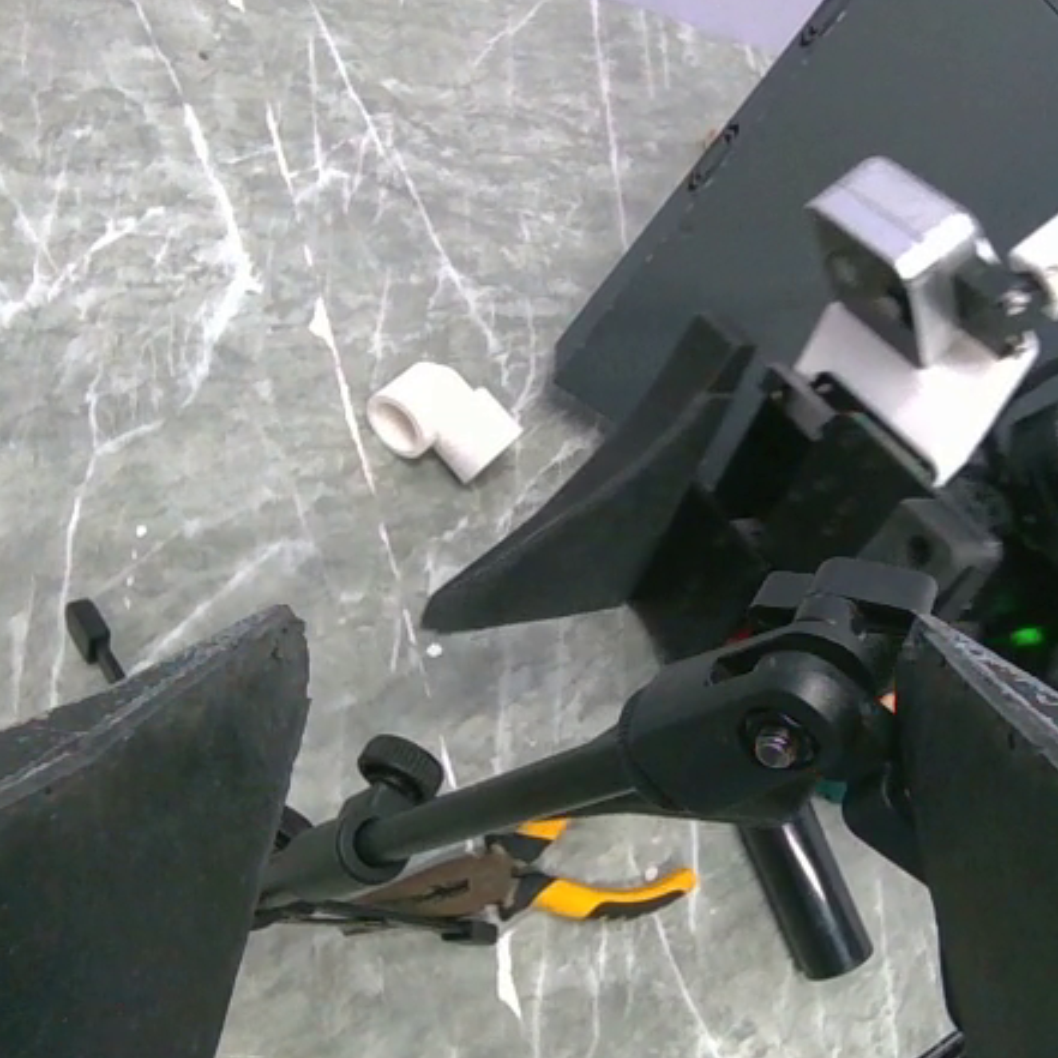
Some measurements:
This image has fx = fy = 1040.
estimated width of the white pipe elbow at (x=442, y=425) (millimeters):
42
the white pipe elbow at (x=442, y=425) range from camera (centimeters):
47.1
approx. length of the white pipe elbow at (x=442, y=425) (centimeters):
6.0
